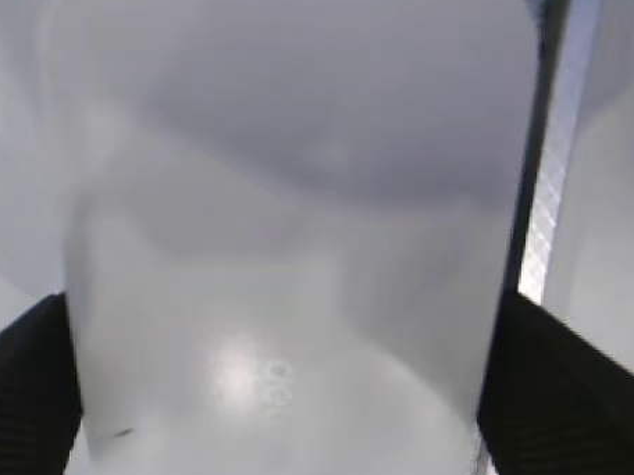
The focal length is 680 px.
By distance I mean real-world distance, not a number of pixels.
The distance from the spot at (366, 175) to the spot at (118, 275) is 3.9 centimetres.
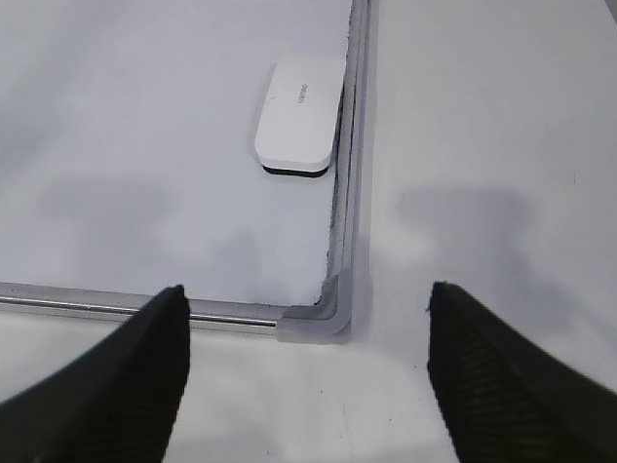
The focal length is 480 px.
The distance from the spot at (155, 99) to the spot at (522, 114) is 33.8 centimetres.
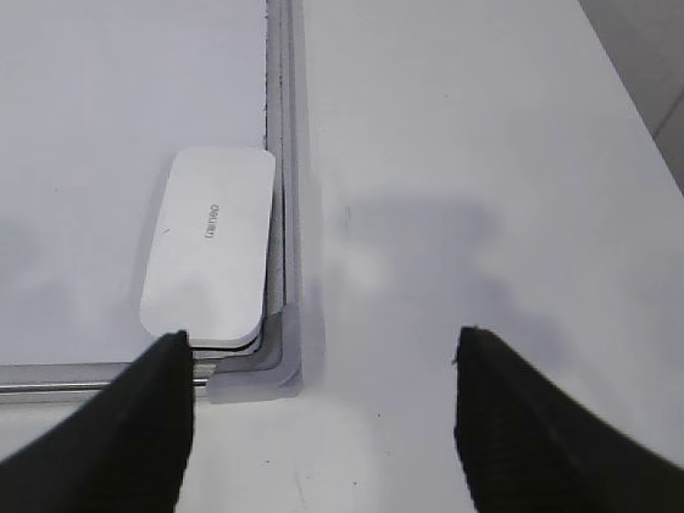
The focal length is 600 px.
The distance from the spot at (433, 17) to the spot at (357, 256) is 26.3 centimetres.
